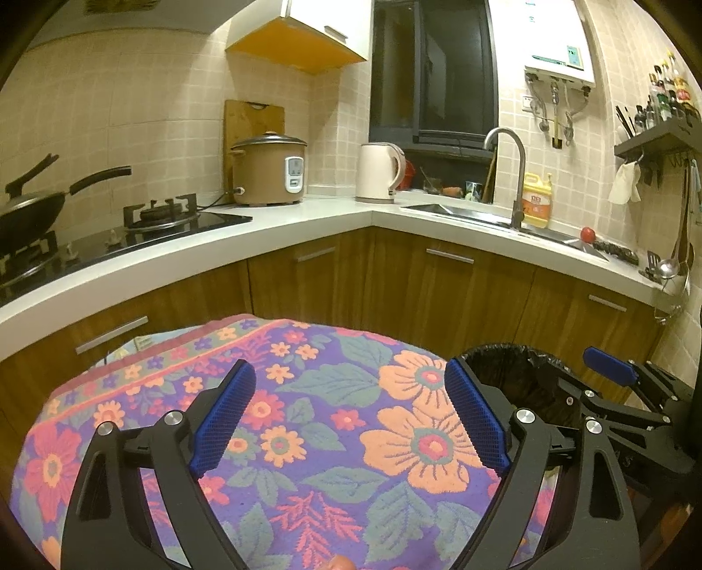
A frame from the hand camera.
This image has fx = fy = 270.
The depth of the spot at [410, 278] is 0.83 m.
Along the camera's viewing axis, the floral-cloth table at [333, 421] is 0.24 m out.
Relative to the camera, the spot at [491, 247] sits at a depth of 0.64 m.
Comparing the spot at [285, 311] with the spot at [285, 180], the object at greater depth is the spot at [285, 180].
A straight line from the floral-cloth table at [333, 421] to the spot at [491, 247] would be 0.61 m long.
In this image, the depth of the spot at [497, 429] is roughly 0.07 m.
